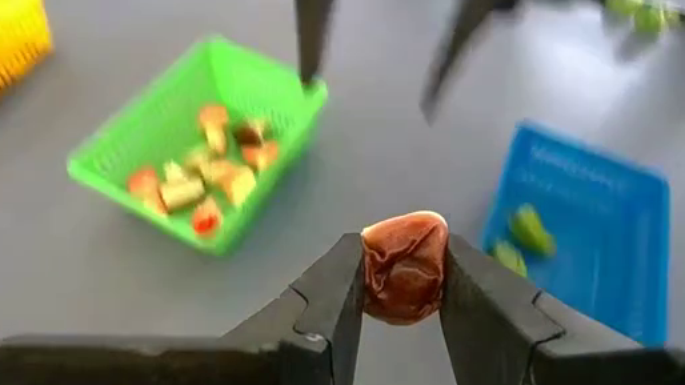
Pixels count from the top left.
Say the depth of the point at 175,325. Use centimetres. 28.2 cm
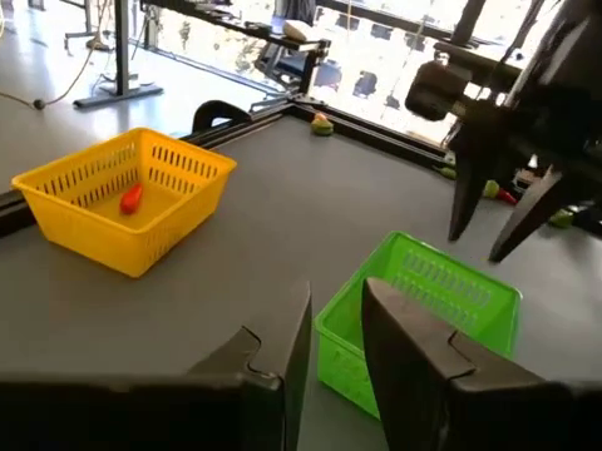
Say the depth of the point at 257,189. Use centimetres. 48.1 cm
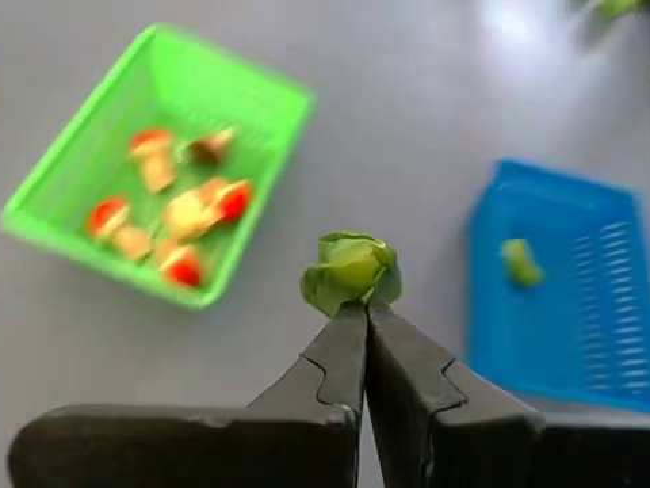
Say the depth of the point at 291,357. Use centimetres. 27.3 cm
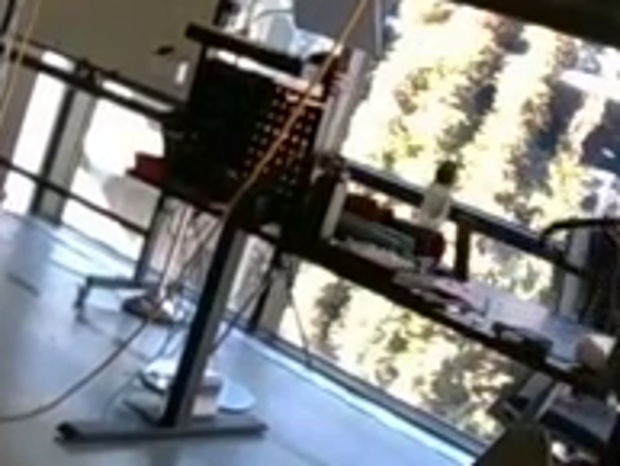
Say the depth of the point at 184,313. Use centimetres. 409.4 cm
